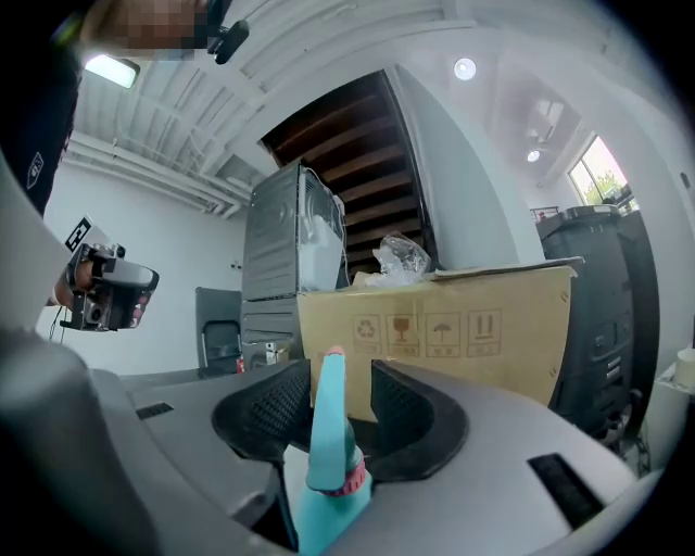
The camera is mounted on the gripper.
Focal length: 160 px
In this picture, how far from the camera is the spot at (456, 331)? I'd say 20.7 cm.
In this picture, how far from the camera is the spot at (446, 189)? I'd say 94.7 cm.
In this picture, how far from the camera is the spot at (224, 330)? I'd say 172.4 cm.
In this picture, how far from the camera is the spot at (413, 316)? I'd say 23.7 cm.
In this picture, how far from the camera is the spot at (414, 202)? I'd say 165.4 cm.
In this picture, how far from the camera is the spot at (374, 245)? I'd say 223.5 cm.
